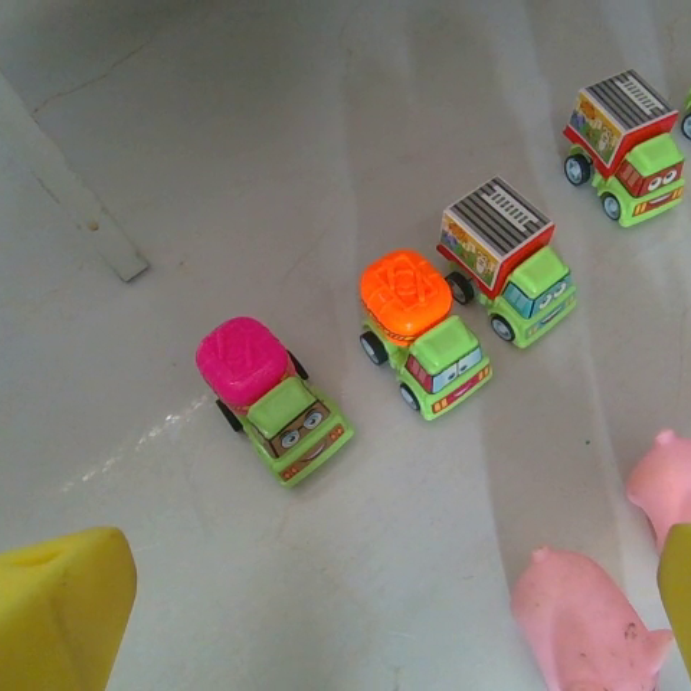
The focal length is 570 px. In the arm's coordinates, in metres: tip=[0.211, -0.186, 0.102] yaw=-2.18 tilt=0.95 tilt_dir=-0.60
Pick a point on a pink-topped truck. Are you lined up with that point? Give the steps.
Pink-topped truck: pixel (274, 385)
Spot straight below the gripper: (400, 600)
Gap right in the image ≈ -0.037 m
Gap up in the image ≈ 0.058 m
Image right, in the arm's axes = (cos(yaw), sin(yaw)) = (cos(-2.18), sin(-2.18)) = (-0.572, -0.820)
Image up, in the arm's axes = (-sin(yaw), cos(yaw)) = (0.820, -0.572)
Move = gap right * image right + gap up * image up = -0.037 * (-0.572, -0.820) + 0.058 * (0.820, -0.572) = (0.069, -0.003) m
Target = tip + move = (0.211, -0.186) + (0.069, -0.003) = (0.280, -0.189) m
Distance to move = sqrt(0.069^2 + (-0.003)^2) = 0.069 m
Lined up (within 0.02 m)? 0.069 >= 0.02, so no
